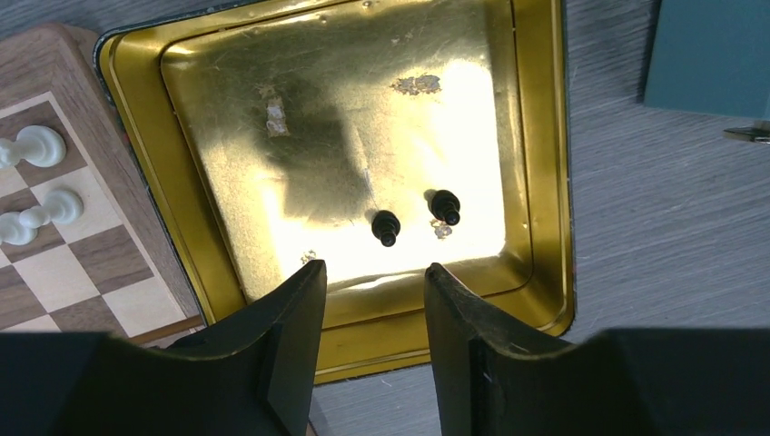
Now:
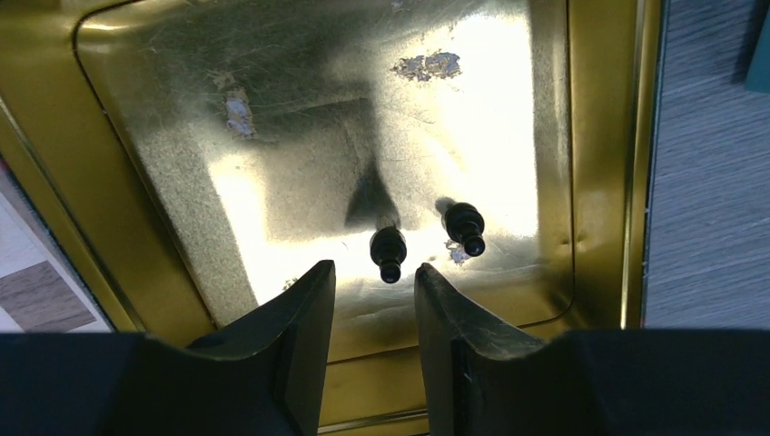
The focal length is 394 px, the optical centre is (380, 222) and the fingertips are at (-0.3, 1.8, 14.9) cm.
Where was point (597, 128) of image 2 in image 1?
[540, 130]
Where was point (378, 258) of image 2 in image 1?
[378, 231]
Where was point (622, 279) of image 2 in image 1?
[562, 258]
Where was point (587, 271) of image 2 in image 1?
[541, 248]
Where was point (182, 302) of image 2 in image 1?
[219, 268]
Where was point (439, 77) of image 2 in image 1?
[425, 93]
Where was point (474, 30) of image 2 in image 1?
[450, 60]
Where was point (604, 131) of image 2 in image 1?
[544, 131]
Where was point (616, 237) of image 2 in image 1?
[556, 224]
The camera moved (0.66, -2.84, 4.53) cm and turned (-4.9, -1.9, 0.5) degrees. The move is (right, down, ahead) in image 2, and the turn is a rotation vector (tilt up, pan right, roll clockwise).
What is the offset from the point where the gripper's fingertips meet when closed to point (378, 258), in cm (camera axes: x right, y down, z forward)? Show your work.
In image 1: (378, 231)
Lens distortion: small
Without the rotation = (378, 231) rotated by (4.9, 1.9, -0.5) degrees = (391, 197)
Disparity in y = 197 − 258 = -61 px
Pixels from centre = 197 − 222 = -25 px
Depth = (focal length × move down − pixels from centre × move ahead) ÷ disparity = (394 × (-2.84) − (-25) × 4.53) ÷ (-61) = (-1118.96 − (-113.25)) ÷ (-61) = -1005.71 ÷ (-61) = 16.5 cm
Right of the camera = (x − centre x) × depth ÷ focal length = (378 − 380) × 16.5 ÷ 394 = -0.1 cm
Down from the camera = (y − centre y) × depth ÷ focal length = (258 − 222) × 16.5 ÷ 394 = 1.5 cm
Offset = (right, down, depth) − fingertips = (-0.1, 1.5, 16.5) − (-0.3, 1.8, 14.9) = (0.2, -0.3, 1.6) cm
Between the fingers? maybe
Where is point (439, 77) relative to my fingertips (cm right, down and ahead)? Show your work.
In image 1: (425, 93)
Lens distortion: small
Without the rotation = (425, 93) rotated by (4.9, 1.9, -0.5) degrees = (439, 53)
Disparity in y = 53 − 77 = -24 px
Pixels from centre = 53 − 222 = -169 px
Depth = (focal length × move down − pixels from centre × move ahead) ÷ disparity = (394 × (-2.84) − (-169) × 4.53) ÷ (-24) = (-1118.96 − (-765.57)) ÷ (-24) = -353.39 ÷ (-24) = 14.7 cm
Right of the camera = (x − centre x) × depth ÷ focal length = (439 − 380) × 14.7 ÷ 394 = 2.2 cm
Down from the camera = (y − centre y) × depth ÷ focal length = (77 − 222) × 14.7 ÷ 394 = -5.4 cm
Offset = (right, down, depth) − fingertips = (2.2, -5.4, 14.7) − (-0.3, 1.8, 14.9) = (2.5, -7.2, -0.2) cm
Between the fingers? no
